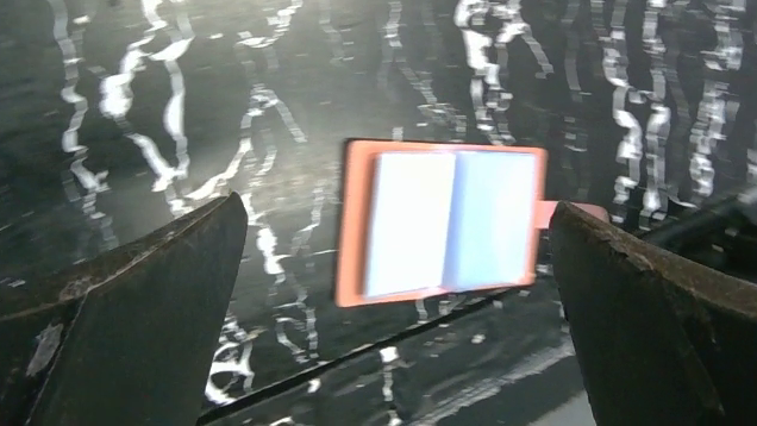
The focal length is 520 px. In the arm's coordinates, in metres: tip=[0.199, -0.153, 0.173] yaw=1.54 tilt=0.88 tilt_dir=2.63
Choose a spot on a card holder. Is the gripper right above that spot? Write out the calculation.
Card holder: at (442, 223)
Where the gripper would land: (256, 145)
Gap right in the picture ≈ 0.117 m
Gap up in the picture ≈ -0.057 m
Picture right, in the arm's axes = (cos(yaw), sin(yaw)) = (cos(1.54), sin(1.54)) = (0.031, 1.000)
Picture up, in the arm's axes = (-sin(yaw), cos(yaw)) = (-1.000, 0.031)
Move = gap right · picture right + gap up · picture up = 0.117 · (0.031, 1.000) + (-0.057) · (-1.000, 0.031) = (0.061, 0.115) m
Goal = tip + move = (0.199, -0.153) + (0.061, 0.115) = (0.260, -0.038) m
Length of the move = √(0.061² + 0.115²) = 0.130 m
Lined up (within 0.02 m)? 0.130 ≥ 0.02, so no
